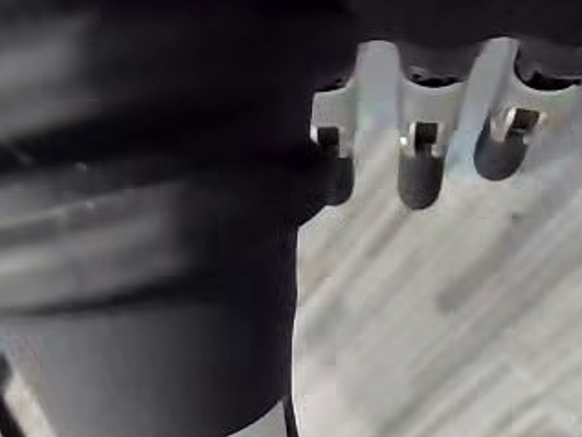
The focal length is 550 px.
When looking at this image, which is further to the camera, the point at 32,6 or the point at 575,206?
the point at 575,206

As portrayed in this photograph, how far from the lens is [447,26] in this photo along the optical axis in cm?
8.6

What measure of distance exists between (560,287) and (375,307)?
223 millimetres

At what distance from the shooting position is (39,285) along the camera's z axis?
0.158 feet

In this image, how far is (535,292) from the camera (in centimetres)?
57.6

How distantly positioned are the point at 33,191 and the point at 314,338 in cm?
72.3

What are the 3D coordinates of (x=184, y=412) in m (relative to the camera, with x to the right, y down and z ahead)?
(-0.010, 0.019, 0.052)

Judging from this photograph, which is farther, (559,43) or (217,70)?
(559,43)

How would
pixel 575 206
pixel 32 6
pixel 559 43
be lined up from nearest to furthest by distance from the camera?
pixel 32 6 → pixel 559 43 → pixel 575 206

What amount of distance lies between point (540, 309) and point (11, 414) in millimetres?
1162

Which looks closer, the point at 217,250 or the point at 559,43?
the point at 217,250

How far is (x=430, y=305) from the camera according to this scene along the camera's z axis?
64.8 cm

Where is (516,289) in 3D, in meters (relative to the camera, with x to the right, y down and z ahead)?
(0.247, 0.076, 0.587)

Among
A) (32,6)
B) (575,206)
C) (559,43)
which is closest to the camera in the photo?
(32,6)

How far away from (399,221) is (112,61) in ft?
2.142

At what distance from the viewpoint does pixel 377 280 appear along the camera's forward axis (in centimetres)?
69.4

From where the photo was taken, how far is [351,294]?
2.350 ft

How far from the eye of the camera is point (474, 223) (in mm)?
625

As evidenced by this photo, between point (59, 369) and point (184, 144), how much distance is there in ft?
0.081

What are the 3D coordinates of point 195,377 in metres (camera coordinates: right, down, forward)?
(-0.009, 0.015, 0.052)

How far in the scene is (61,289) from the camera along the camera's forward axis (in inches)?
1.88

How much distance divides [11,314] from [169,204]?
0.018 meters

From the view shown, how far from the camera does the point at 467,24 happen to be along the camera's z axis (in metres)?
0.087
